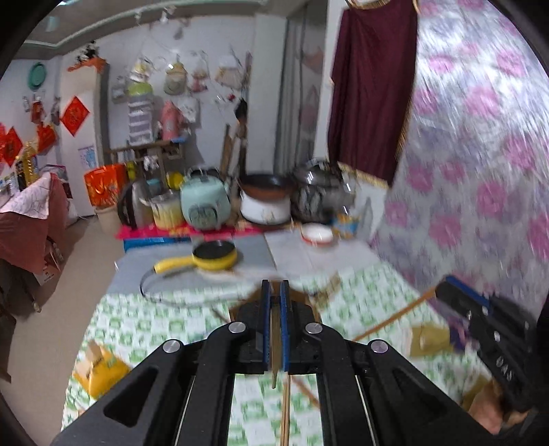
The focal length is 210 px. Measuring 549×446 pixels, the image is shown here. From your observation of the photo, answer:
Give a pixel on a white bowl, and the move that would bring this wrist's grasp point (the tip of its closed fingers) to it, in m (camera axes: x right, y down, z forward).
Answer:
(317, 234), offset (0.160, -0.032, 0.667)

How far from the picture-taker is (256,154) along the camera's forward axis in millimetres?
2175

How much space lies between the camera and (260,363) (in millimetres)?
69

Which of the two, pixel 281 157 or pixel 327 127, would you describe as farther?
pixel 281 157

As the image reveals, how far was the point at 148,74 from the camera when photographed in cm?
144.1

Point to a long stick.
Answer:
[394, 319]

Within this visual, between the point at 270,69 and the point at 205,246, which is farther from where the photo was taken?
the point at 270,69

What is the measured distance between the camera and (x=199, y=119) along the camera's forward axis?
1.935 m

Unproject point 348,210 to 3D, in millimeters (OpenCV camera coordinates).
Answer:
(297, -97, 825)

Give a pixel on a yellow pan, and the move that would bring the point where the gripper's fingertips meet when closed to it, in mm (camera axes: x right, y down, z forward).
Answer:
(214, 256), offset (-195, 39, 531)

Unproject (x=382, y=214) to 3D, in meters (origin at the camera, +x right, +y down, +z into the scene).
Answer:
(0.456, -0.081, 0.822)

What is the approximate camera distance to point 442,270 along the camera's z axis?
1.700 ft

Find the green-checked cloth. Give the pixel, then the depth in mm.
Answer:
(144, 329), 407 mm

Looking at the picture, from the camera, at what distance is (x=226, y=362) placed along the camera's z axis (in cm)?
6.4

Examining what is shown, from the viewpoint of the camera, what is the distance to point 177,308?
489 mm

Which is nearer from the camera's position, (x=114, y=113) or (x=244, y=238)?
(x=244, y=238)

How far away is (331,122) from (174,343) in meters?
1.138

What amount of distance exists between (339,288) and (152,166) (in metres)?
1.834

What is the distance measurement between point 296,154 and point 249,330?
2477mm

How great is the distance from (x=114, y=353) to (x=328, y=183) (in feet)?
3.238

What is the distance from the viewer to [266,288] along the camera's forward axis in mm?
111

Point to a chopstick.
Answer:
[274, 347]

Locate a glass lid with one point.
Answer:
[316, 168]
